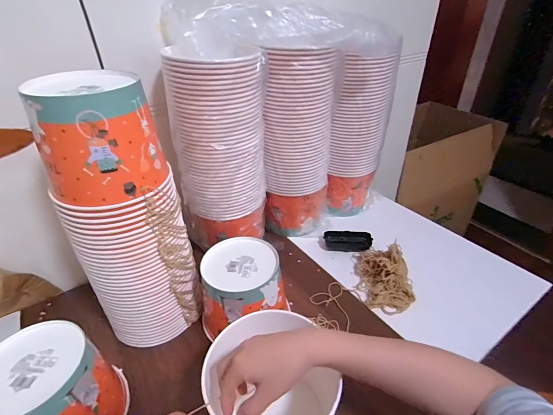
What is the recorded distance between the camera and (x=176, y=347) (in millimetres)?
551

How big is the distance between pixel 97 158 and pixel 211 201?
250 millimetres

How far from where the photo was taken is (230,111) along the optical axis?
0.52 meters

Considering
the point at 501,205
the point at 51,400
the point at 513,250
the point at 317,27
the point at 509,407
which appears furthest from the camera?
the point at 501,205

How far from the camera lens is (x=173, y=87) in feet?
1.66

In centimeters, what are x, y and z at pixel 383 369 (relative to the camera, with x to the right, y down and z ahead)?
(11.3, 17.1, 33.2)

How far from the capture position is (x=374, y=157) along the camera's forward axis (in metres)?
0.77

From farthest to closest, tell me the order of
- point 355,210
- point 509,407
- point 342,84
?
point 355,210, point 342,84, point 509,407

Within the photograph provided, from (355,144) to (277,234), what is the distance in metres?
0.29

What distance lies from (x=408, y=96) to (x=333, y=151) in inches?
20.45

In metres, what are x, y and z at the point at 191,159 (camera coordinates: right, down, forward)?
(-0.153, -0.087, 0.568)

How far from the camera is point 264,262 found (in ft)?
1.76

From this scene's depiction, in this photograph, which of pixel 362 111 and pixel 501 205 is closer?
pixel 362 111

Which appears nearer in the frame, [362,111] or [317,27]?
[317,27]

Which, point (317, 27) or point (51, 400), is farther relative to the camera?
point (317, 27)

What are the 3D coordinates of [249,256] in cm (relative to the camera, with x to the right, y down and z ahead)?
(-4.7, 8.6, 55.5)

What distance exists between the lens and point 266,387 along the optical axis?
31.5 centimetres

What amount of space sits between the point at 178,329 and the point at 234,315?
0.442 feet

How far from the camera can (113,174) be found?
0.39 meters

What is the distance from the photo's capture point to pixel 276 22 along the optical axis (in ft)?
1.59

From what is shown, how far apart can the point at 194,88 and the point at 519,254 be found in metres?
2.31

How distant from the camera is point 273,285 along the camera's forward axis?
1.670 ft

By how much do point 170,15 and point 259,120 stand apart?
0.23 meters
